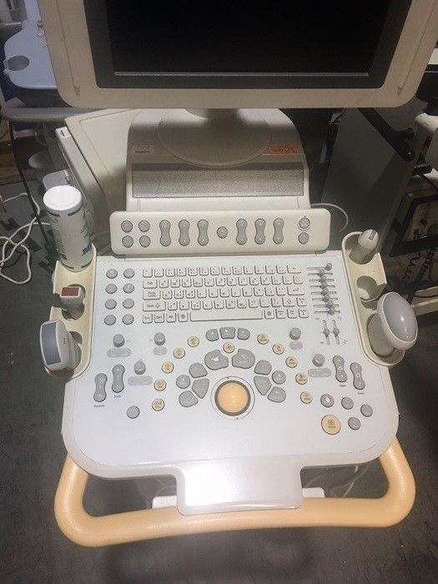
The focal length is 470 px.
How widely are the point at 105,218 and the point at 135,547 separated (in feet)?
2.44

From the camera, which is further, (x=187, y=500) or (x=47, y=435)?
(x=47, y=435)

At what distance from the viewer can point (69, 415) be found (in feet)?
1.91

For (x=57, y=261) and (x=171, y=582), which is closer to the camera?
(x=57, y=261)

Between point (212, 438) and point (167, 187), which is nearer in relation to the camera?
point (212, 438)

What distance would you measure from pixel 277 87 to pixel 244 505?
521 mm

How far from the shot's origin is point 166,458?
562 millimetres

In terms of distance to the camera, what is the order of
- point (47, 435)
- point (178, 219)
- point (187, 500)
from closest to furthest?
point (187, 500), point (178, 219), point (47, 435)

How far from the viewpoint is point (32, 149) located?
1.71m

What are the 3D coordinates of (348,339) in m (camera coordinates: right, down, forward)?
(0.18, 0.07, 0.65)

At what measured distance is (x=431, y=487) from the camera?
1.15 meters

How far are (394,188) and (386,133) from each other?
0.41 feet

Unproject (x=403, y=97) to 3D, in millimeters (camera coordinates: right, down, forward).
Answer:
(250, -264, 633)

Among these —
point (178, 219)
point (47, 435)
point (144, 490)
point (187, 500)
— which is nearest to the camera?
point (187, 500)

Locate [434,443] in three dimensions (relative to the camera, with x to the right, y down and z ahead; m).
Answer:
(0.56, 0.39, 1.22)

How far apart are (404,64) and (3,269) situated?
131 centimetres

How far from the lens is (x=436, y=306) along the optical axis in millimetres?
1340

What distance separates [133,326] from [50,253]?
937 millimetres

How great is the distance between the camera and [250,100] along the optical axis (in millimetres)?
619

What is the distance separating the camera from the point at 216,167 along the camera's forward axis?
71 centimetres

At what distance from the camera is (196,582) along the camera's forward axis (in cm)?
101

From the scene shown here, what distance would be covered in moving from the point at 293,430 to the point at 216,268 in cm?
26

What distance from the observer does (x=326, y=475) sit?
110cm
